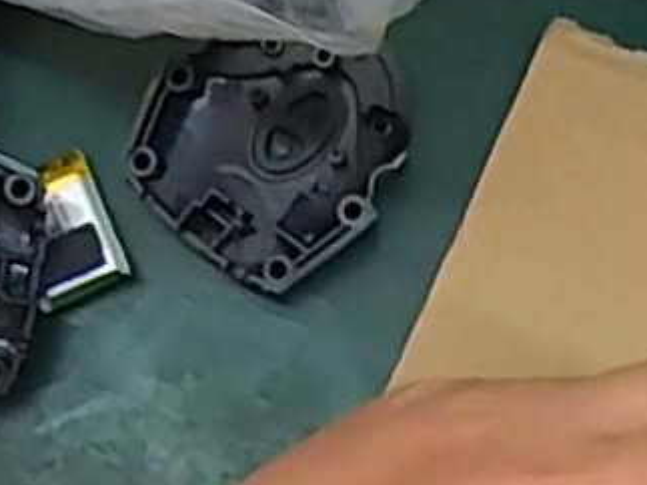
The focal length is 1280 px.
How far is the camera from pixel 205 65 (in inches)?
11.00

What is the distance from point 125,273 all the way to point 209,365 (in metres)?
0.03

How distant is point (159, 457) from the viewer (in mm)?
269

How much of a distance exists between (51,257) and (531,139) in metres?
0.10

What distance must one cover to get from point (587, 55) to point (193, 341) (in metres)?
0.11

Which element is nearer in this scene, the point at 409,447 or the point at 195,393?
the point at 409,447

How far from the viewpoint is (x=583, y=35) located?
0.923 ft

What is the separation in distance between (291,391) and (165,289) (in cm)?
3.6

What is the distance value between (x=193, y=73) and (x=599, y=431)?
0.420ft

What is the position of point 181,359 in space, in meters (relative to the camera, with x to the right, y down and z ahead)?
(-0.031, 0.025, 0.275)

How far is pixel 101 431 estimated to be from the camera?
0.27 meters

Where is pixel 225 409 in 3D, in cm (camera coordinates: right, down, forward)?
(-2.1, 3.6, 27.2)

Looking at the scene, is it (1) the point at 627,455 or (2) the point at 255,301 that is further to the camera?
(2) the point at 255,301

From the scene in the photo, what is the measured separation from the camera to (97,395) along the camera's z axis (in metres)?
0.27

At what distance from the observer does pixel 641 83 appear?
0.907ft

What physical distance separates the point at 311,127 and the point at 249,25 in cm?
4.3

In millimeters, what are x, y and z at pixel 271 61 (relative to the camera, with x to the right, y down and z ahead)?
(-12, -40, 287)

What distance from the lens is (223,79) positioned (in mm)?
285

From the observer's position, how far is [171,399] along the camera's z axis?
0.893 feet

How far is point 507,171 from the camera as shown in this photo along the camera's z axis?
0.27m
